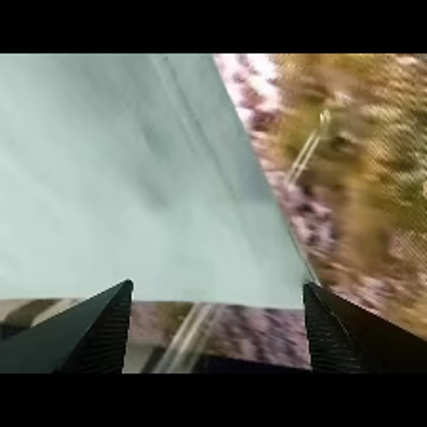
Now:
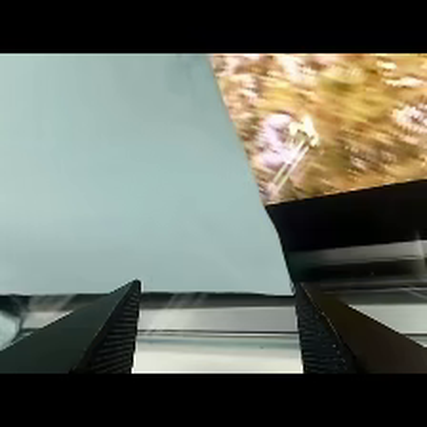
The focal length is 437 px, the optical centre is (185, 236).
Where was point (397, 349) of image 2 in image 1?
on the gripper
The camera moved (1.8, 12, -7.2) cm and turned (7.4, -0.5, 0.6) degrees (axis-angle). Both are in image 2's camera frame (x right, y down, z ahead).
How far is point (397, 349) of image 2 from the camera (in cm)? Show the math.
Same point in image 1: it moves with the camera, so can't triangulate
Depth by eye ≈ 11.6 cm
